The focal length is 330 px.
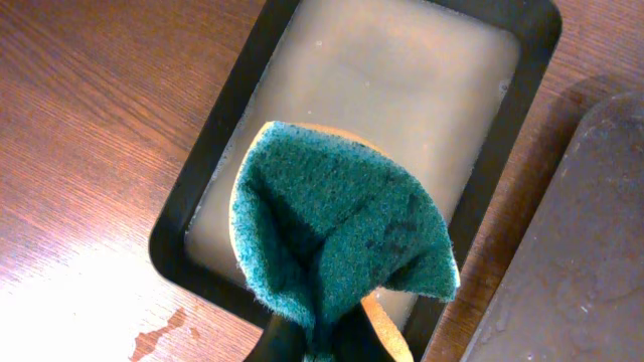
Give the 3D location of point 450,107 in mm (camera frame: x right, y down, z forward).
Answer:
(95, -56, 244)

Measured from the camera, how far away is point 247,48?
0.22 m

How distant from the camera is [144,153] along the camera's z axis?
10.21 inches

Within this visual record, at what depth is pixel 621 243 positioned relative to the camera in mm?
229

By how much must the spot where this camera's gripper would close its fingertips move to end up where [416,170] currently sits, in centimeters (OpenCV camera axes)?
(7.0, -4.2, 14.6)

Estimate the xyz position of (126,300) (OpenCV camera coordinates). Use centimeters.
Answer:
(-15.0, 9.0, 24.7)

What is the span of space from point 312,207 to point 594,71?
28.1 cm

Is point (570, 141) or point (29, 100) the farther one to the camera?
point (29, 100)

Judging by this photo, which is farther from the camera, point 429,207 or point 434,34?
point 434,34

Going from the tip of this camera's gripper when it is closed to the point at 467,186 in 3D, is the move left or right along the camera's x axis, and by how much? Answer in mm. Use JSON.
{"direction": "right", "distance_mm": 104}

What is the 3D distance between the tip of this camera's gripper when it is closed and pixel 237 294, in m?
0.15

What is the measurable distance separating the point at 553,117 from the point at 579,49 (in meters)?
0.06

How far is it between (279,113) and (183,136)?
7.9cm

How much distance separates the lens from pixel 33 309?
0.25 metres

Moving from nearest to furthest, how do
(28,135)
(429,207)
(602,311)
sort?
(429,207), (602,311), (28,135)

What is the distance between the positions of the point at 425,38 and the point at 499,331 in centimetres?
22.2

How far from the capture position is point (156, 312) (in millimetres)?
245

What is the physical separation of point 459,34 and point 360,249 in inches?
9.40

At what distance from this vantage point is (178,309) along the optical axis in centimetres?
24.4

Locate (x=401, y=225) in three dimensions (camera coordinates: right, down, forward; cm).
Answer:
(1.8, 1.0, 7.3)

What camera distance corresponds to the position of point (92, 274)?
251mm

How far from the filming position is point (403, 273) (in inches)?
3.19

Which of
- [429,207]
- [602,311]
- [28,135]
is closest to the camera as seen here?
[429,207]

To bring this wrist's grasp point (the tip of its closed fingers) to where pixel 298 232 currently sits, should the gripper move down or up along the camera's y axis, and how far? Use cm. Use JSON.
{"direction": "up", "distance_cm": 2.1}

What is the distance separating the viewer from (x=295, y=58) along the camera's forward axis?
0.26 m

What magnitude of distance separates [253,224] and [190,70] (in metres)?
0.24

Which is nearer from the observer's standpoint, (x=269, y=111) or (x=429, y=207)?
(x=429, y=207)
